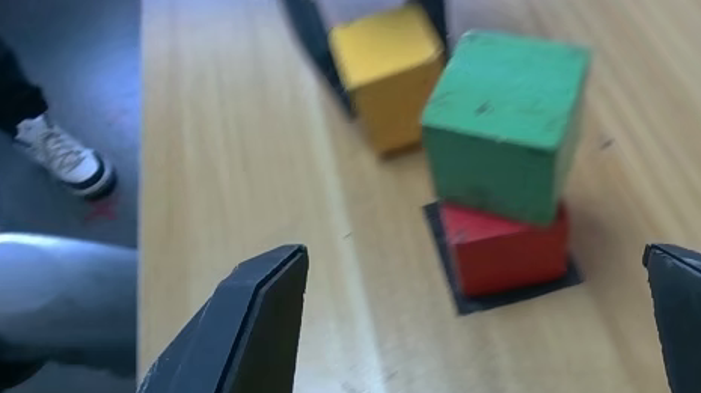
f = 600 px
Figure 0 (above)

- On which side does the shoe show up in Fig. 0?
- left
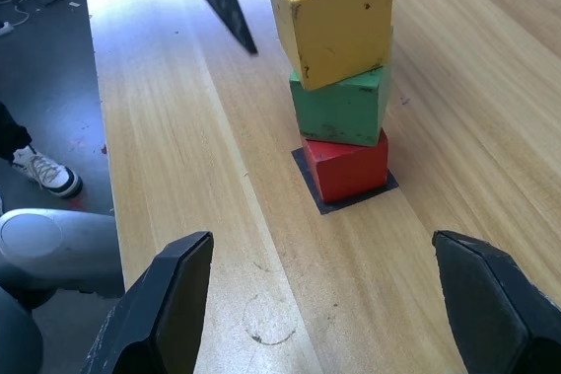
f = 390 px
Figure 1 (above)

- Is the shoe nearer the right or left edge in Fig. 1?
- left
